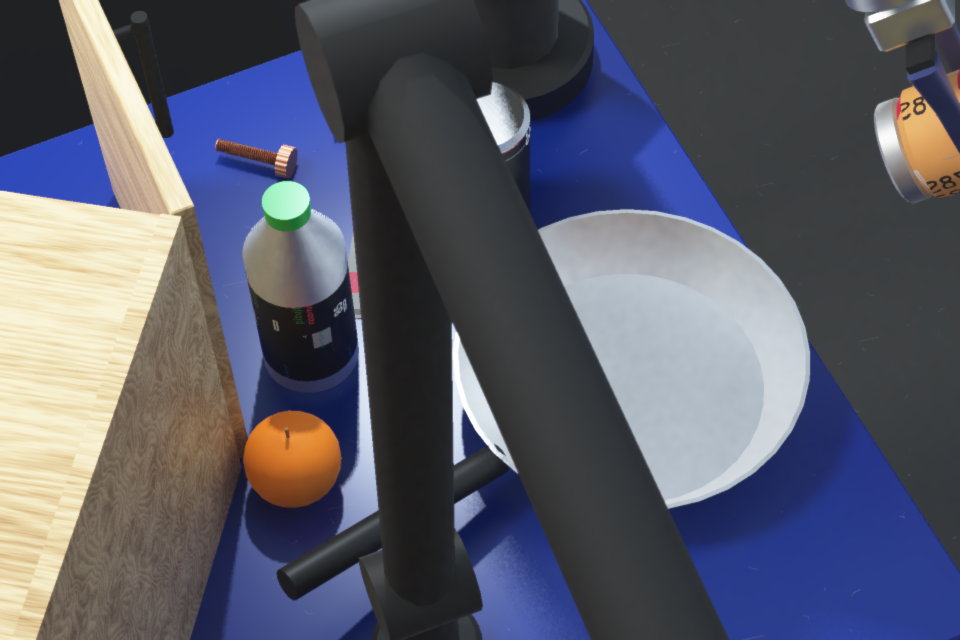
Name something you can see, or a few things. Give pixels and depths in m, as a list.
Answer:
- bottle (301,292): 1.325 m

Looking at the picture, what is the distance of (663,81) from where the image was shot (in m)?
2.747

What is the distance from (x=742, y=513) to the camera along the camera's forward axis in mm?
1369

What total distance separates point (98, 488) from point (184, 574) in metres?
0.219

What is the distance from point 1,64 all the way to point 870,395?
3.823 feet

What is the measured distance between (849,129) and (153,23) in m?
1.169

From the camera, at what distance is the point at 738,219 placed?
103.14 inches

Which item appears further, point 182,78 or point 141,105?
point 182,78

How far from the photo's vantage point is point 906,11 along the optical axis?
3.990 feet

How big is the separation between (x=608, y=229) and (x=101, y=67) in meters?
0.398

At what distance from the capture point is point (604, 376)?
0.693 meters

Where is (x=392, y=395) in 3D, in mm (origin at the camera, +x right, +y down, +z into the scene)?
(-41, 35, 962)

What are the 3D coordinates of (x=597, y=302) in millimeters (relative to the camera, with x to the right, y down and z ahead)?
(83, -12, 1459)

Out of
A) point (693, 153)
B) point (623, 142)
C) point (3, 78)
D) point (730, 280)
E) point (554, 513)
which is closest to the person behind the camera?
point (554, 513)

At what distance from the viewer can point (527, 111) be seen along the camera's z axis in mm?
1408

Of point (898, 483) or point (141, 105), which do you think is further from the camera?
point (898, 483)

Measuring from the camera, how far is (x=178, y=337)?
1190 millimetres

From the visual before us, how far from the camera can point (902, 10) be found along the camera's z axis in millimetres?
1216
